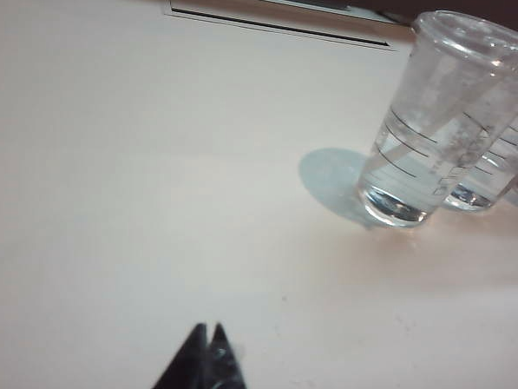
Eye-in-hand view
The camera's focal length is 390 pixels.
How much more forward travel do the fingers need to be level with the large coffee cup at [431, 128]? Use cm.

Ignoring sideways offset, the large coffee cup at [431, 128] is ahead of the fingertips along the approach axis by 16.4 centimeters.

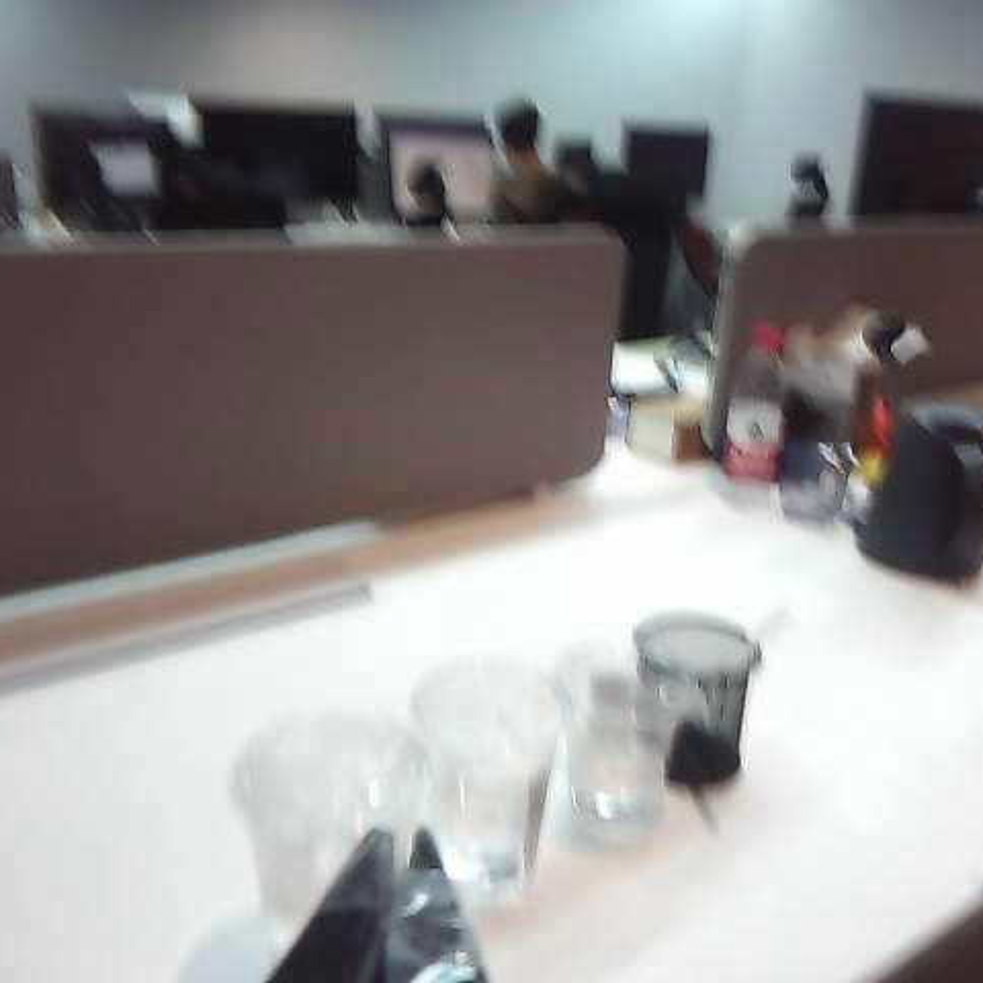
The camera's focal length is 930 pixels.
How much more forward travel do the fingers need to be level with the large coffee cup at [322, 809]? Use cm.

Ignoring sideways offset, the large coffee cup at [322, 809] is ahead of the fingertips along the approach axis by 23.2 centimeters.

